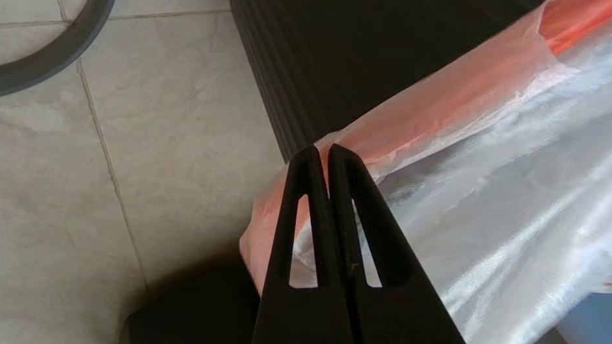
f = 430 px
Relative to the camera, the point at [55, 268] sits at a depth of 51.5 centimetres.
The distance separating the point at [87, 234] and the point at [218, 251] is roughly 18.3 centimetres.
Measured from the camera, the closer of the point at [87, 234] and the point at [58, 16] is the point at [58, 16].
